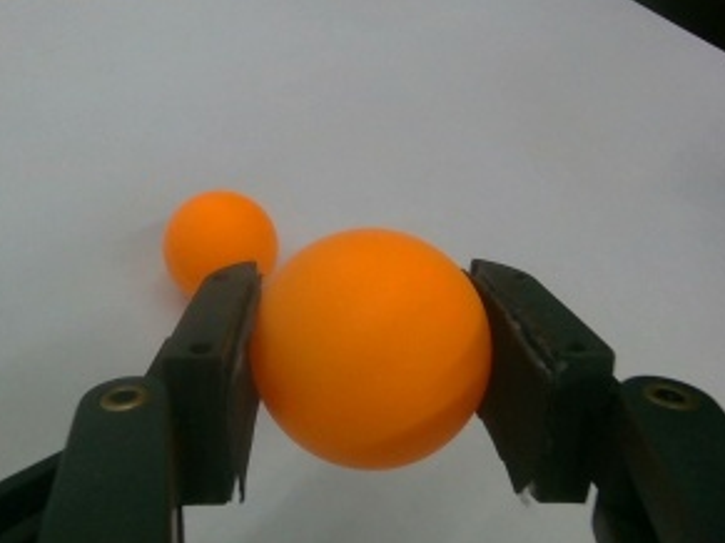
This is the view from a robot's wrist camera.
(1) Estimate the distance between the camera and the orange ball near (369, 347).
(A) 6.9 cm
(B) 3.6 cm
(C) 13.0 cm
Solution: (A) 6.9 cm
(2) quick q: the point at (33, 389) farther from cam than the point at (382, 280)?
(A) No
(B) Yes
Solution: (B) Yes
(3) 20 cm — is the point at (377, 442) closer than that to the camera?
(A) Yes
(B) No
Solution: (A) Yes
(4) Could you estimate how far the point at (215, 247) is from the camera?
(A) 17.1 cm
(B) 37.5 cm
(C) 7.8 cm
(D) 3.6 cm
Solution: (A) 17.1 cm
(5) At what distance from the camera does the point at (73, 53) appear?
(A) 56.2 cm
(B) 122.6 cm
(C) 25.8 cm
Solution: (C) 25.8 cm
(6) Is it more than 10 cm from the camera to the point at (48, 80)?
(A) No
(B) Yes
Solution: (B) Yes
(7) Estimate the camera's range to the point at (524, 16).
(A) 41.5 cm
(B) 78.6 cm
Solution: (A) 41.5 cm
